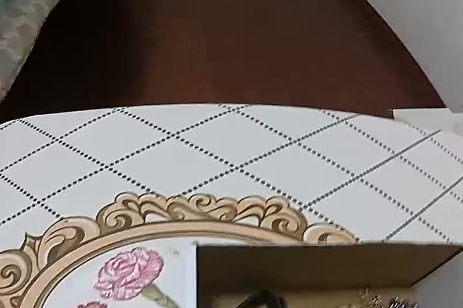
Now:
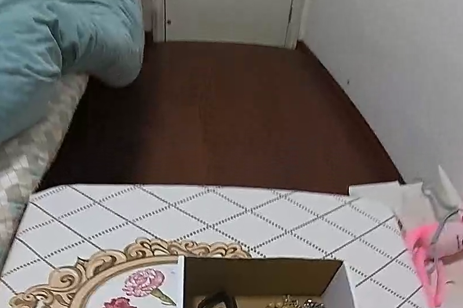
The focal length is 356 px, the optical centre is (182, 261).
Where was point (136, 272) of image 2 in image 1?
[117, 256]
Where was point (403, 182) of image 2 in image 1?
[449, 108]
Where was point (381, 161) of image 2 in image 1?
[419, 84]
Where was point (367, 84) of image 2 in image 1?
out of view
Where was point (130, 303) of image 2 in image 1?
out of view
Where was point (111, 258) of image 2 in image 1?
[76, 231]
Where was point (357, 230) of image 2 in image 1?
[446, 178]
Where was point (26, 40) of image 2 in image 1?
out of view
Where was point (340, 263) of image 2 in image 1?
[456, 248]
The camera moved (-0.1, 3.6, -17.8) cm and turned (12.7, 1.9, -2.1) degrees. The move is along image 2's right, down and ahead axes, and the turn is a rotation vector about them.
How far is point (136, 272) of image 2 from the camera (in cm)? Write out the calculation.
Match in image 1: (117, 256)
Lens distortion: small
Corrected for the turn = (117, 256) rotated by (-12.7, -1.9, 2.1) degrees = (102, 334)
Parallax in y = 334 − 272 = 62 px
Pixels from centre = 334 − 261 = 73 px
Depth = (focal length × move down − pixels from centre × move ahead) ÷ parallax = (356 × 3.6 − 73 × (-17.8)) ÷ 62 = (1281.6 − (-1299.4)) ÷ 62 = 2581 ÷ 62 = 41.6 cm
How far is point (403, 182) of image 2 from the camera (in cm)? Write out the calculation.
Match in image 1: (449, 108)
Lens distortion: too large to triangulate
Depth by eye ≈ 110.3 cm
